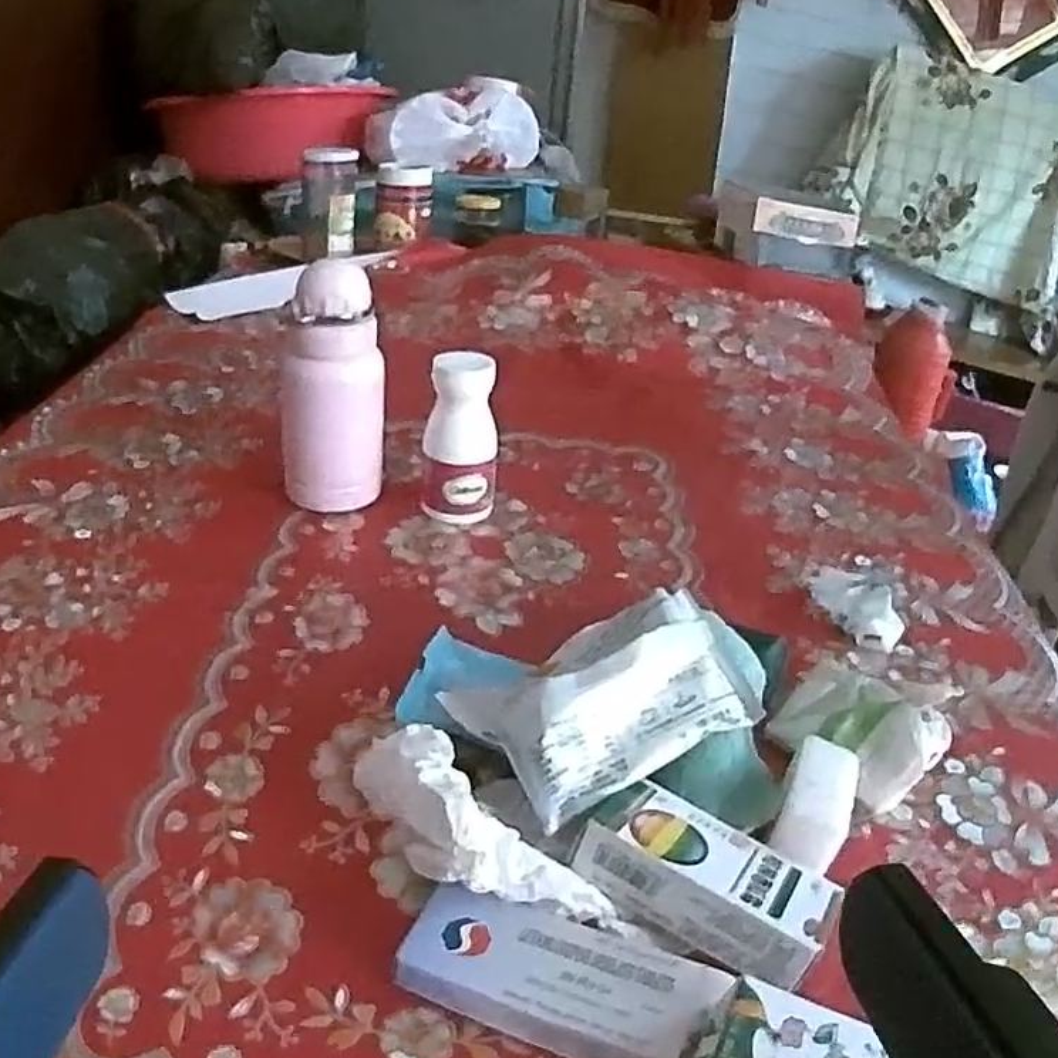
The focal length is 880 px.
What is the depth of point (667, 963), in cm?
30.1
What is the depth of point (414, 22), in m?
1.685
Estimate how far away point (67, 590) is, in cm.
49.0
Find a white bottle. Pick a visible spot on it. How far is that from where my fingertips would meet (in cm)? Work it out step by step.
Where the fingertips would meet: pixel (473, 861), depth ≈ 13.1 cm
White bottle: pixel (458, 438), depth ≈ 54.1 cm
Forward = object depth − fingertip depth = 54.1 − 13.1 = 41.0 cm
Right of the fingertips ≈ -1.0 cm
Down from the fingertips ≈ -15.6 cm
Total distance = √(forward² + right² + down²) = √(41.0² + (-1.0)² + (-15.6)²) = 43.9 cm
